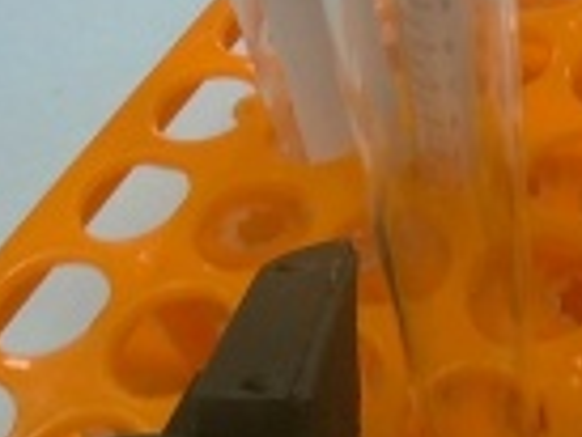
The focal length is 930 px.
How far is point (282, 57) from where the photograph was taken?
140 millimetres

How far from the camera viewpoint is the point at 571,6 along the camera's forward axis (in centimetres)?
16.2

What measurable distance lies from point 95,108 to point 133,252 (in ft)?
0.405

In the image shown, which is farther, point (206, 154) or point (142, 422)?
point (206, 154)

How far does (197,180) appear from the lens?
0.155 metres

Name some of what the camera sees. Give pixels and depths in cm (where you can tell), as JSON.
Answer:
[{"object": "clear tube", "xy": [443, 137]}, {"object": "orange rack", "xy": [133, 243], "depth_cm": 14.9}]

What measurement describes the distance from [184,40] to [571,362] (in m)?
0.103

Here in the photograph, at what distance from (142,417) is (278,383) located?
54 millimetres

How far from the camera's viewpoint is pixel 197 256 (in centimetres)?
14.3

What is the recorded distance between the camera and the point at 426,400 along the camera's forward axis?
10.8 centimetres

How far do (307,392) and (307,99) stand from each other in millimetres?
77

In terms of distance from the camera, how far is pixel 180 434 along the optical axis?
0.077 m

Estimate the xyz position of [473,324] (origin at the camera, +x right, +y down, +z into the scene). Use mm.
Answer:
(21, 12, 105)

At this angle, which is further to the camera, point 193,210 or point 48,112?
point 48,112

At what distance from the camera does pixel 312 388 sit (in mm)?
75

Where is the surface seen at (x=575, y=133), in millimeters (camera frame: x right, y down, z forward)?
(44, -13, 139)

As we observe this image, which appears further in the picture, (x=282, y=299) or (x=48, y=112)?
(x=48, y=112)

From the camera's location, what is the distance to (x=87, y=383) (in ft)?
0.429
